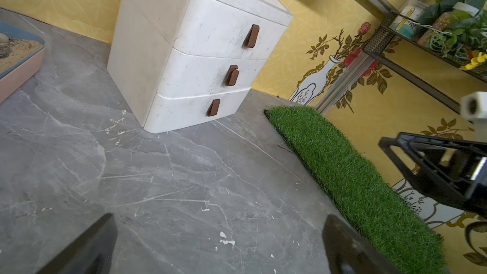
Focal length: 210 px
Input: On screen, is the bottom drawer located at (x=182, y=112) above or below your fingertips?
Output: above
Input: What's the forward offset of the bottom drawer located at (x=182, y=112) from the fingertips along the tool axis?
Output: about 10.8 inches
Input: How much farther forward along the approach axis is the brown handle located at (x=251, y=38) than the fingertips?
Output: about 12.2 inches
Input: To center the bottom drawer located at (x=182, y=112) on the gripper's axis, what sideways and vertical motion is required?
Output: left 2.5 inches / down 3.7 inches
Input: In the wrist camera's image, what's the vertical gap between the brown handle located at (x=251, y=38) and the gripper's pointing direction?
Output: up 0.8 inches
